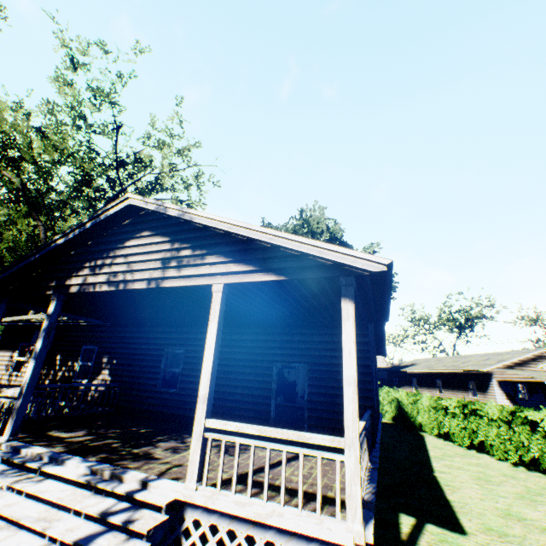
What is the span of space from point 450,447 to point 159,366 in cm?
1469

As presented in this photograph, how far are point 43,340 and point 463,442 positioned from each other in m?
17.9

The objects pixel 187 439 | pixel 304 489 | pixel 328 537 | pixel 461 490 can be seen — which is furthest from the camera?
pixel 461 490

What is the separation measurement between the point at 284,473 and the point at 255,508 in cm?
59

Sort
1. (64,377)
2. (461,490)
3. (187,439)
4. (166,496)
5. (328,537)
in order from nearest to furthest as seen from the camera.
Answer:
(328,537) → (166,496) → (187,439) → (461,490) → (64,377)

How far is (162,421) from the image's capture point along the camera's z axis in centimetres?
1000

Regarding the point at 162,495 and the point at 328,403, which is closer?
the point at 162,495

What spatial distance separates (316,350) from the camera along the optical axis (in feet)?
30.4

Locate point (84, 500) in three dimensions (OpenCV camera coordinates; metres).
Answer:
(-3.01, 3.64, 4.37)

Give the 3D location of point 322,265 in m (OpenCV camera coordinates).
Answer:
(0.87, -0.13, 4.84)

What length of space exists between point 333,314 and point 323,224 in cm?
3476

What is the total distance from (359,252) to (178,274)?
152 inches

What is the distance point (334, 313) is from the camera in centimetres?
729

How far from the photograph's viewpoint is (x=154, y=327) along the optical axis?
12070 mm

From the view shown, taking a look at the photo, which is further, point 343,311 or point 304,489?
point 304,489

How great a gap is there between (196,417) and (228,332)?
236 inches

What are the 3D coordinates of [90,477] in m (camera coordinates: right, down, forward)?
(-3.18, 3.55, 4.74)

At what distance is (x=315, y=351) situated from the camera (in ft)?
30.3

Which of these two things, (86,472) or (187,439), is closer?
(86,472)

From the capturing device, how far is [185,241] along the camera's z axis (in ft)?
20.5

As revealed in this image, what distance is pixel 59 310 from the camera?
7.21 m

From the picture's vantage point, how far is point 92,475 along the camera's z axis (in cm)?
482

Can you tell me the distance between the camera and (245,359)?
32.9 ft
